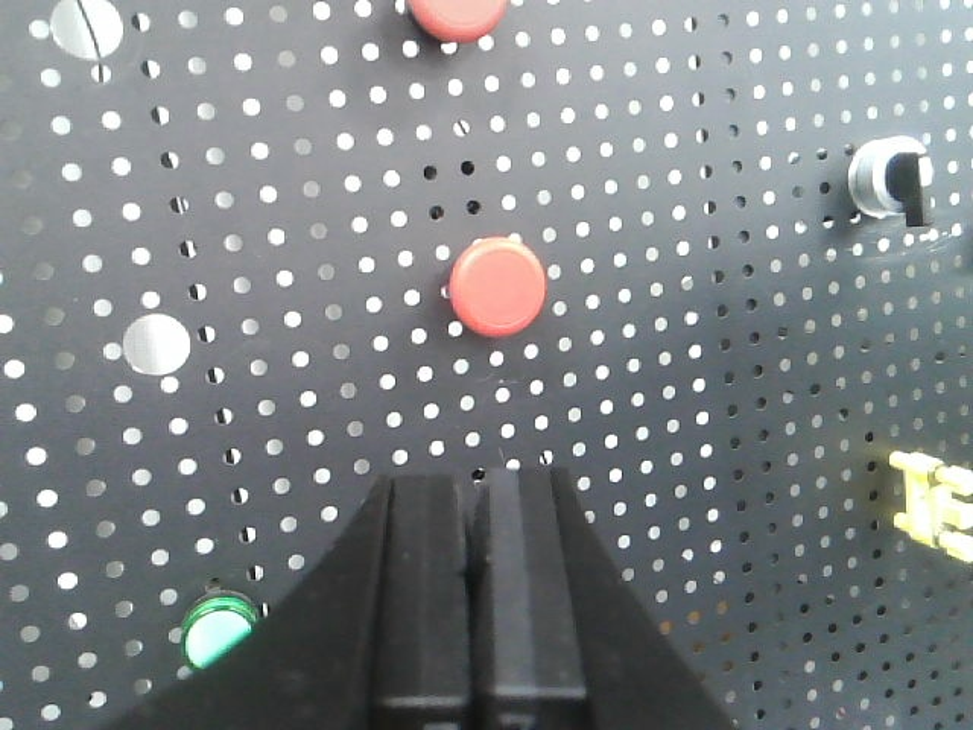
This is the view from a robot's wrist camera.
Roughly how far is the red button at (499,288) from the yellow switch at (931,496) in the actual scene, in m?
0.236 m

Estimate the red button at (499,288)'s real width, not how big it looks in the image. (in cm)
3.8 cm

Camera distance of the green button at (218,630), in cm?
27.6 cm

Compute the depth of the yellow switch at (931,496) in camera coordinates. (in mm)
354 mm

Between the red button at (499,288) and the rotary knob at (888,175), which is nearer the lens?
the red button

